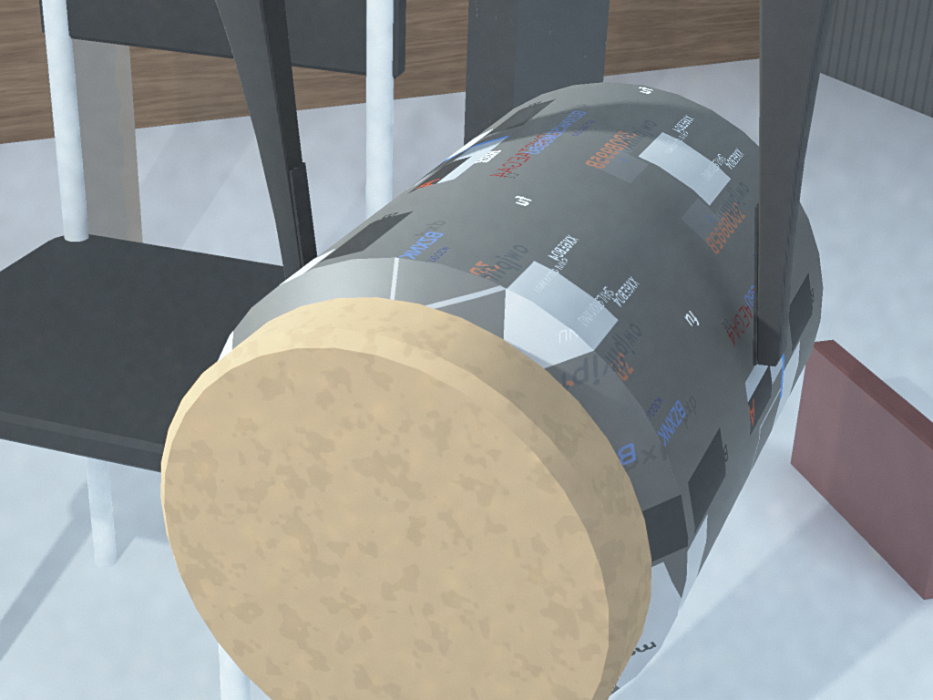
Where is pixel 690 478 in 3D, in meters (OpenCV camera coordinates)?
(0.033, 0.019, 0.215)

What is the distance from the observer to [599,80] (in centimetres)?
103.4

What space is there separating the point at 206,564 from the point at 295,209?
0.07 metres

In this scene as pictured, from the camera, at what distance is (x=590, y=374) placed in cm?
20.6

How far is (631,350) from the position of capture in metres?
0.21

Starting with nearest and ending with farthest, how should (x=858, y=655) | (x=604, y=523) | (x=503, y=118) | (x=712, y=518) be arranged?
(x=604, y=523)
(x=712, y=518)
(x=503, y=118)
(x=858, y=655)

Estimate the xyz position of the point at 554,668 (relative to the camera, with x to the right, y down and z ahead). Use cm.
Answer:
(1.3, 4.5, 20.8)

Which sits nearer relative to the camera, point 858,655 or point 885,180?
point 858,655

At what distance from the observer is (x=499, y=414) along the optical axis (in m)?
0.19

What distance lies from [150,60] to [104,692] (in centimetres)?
213.3

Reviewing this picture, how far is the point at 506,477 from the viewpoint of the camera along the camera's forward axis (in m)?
0.20

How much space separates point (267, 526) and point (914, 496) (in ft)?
5.89

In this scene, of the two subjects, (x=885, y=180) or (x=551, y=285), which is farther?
(x=885, y=180)

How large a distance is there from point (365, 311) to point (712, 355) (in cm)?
6.0

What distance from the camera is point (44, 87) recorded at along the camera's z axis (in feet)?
11.16

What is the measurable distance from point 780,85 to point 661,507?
0.214 ft

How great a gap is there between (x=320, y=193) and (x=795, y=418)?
4.203 feet

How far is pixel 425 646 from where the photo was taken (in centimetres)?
21.7

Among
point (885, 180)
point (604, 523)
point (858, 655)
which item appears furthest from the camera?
point (885, 180)

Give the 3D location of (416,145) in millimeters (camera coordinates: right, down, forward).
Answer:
(-119, -492, 3507)

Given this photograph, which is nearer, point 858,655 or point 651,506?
point 651,506

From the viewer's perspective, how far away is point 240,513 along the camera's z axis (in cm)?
22.1

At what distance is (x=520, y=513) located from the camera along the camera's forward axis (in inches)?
7.83
